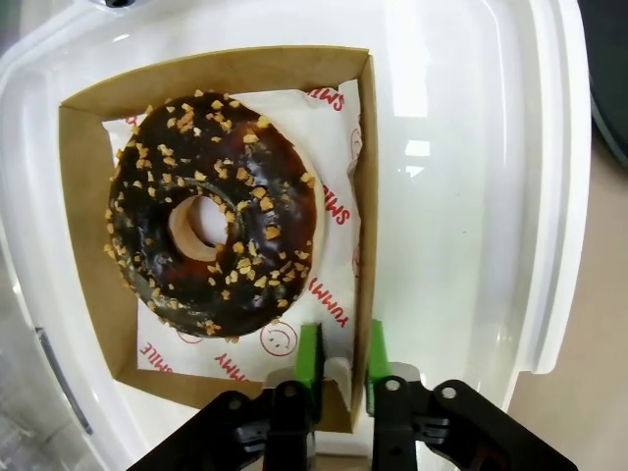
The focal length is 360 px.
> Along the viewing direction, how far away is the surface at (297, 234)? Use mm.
about 112 mm
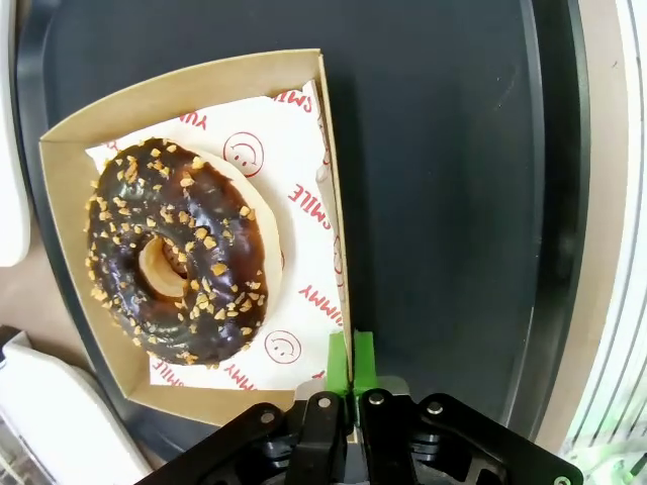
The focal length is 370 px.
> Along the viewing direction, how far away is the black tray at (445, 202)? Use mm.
about 134 mm
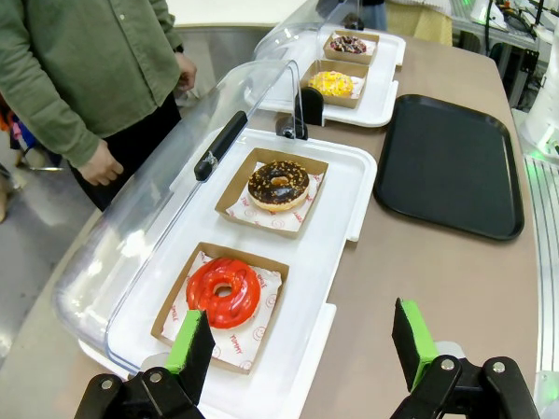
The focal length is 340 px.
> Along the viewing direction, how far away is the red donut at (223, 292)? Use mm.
about 408 mm
